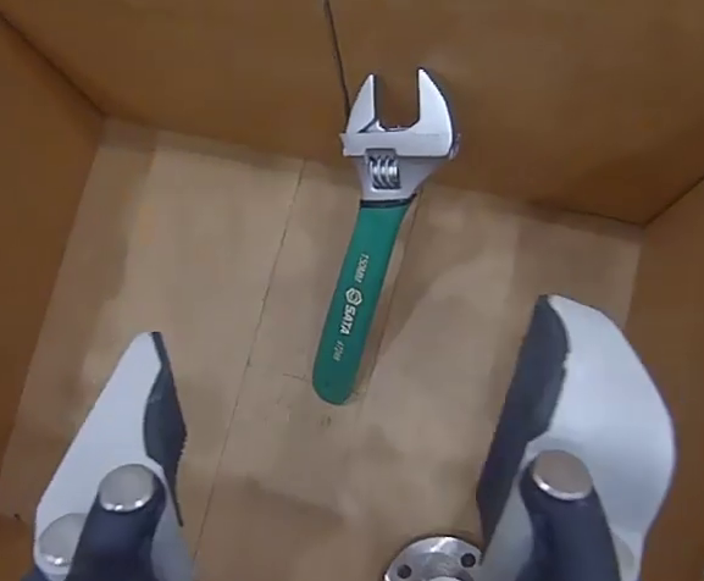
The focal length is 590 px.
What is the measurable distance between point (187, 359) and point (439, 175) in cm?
15.4

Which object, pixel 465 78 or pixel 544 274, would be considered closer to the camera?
pixel 465 78

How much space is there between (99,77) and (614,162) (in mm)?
224

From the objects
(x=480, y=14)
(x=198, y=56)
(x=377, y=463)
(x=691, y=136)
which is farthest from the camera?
(x=377, y=463)

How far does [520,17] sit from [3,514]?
31.6 centimetres

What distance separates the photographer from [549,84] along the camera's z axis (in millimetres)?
193

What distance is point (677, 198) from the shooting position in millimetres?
244

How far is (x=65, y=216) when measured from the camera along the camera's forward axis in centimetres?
30.2

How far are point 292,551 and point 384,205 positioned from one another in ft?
0.551

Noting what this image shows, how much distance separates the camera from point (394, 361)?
28.3 cm

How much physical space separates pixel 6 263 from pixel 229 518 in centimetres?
15.9

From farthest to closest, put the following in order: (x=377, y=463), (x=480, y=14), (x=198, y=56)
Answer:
(x=377, y=463)
(x=198, y=56)
(x=480, y=14)

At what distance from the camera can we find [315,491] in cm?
27.5

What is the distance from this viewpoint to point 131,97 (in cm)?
28.3

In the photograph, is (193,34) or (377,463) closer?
(193,34)

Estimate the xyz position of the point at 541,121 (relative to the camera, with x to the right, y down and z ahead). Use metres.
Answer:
(0.066, -0.060, 0.216)

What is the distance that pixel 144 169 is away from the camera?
313 millimetres

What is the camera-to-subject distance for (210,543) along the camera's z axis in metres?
0.275

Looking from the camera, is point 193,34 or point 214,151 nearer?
point 193,34

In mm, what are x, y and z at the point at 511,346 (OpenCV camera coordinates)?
(72, 27, 279)

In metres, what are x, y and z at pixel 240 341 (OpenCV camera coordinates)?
(-0.059, 0.027, 0.293)

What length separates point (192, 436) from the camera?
0.286m

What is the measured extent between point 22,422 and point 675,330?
30.6 centimetres
